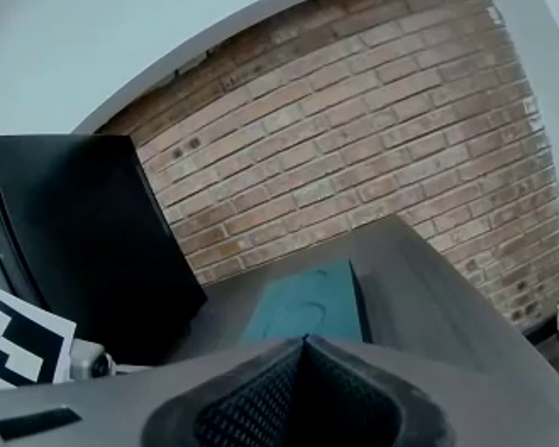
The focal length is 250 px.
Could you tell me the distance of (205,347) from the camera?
467 millimetres

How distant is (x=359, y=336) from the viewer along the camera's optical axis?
0.724ft

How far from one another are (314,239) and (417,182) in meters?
0.350

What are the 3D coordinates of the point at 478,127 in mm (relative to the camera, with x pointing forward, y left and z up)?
(580, -573, 275)

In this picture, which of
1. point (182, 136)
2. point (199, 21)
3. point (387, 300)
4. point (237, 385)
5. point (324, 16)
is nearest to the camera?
point (237, 385)

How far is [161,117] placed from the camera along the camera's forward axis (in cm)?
77.5

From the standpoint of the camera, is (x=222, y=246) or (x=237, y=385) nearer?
(x=237, y=385)

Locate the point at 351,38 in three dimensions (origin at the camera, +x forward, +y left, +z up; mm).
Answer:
(600, -193, 525)

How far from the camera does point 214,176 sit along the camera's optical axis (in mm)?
784

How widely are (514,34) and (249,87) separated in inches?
32.79

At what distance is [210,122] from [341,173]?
425 millimetres

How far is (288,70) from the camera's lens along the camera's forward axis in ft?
2.168

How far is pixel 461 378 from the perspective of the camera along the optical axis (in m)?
0.058

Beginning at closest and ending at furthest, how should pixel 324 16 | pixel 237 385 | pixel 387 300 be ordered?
1. pixel 237 385
2. pixel 387 300
3. pixel 324 16

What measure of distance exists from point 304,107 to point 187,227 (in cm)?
53.7

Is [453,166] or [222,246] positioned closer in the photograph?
[453,166]

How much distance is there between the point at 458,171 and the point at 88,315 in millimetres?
916

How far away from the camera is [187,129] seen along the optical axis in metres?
0.766

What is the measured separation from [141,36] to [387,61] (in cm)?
70.7

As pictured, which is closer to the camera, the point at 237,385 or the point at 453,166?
the point at 237,385

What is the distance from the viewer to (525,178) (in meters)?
0.575

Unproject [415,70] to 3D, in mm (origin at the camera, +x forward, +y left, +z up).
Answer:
(584, -376, 432)

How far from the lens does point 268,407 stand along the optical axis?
0.079 m
